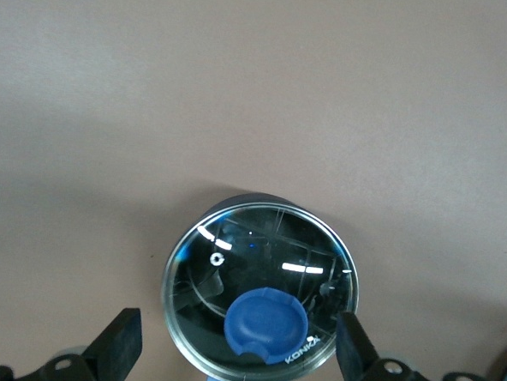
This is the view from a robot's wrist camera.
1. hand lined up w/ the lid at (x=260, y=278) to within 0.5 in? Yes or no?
No.
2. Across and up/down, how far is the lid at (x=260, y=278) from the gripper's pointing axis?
Right by 0.4 in, down by 0.9 in.
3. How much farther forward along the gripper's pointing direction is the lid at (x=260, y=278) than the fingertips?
Approx. 6.0 in.
